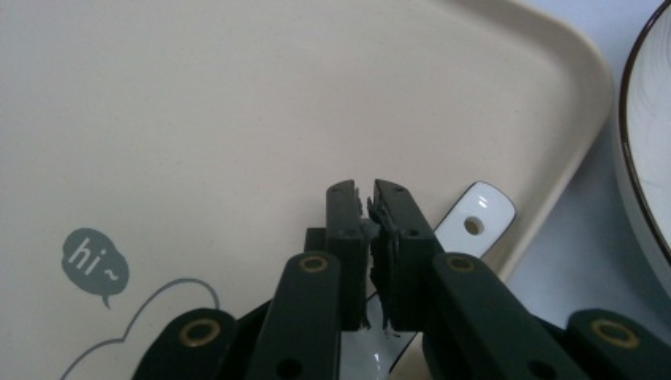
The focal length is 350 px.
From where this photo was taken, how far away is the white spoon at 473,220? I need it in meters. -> about 0.115 meters
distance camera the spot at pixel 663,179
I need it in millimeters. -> about 114 millimeters
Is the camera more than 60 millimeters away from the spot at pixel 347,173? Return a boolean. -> true
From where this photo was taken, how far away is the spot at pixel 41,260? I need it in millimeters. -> about 128 millimeters
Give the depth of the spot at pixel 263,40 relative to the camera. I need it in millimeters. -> about 156 millimeters
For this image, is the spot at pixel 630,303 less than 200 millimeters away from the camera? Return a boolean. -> true
